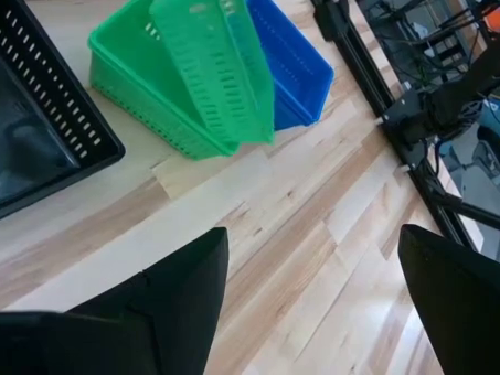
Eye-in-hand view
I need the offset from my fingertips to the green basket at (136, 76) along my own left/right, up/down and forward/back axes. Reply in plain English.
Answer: 13.1 cm to the left, 3.5 cm up and 21.1 cm forward to get there.
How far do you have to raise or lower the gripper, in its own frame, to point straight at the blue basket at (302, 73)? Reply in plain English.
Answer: A correction of 2.4 cm up.
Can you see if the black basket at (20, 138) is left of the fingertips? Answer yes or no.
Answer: yes
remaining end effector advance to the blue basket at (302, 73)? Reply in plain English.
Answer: Estimated 44.0 cm.
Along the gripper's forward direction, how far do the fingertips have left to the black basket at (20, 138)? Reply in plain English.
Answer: It's 17.0 cm.
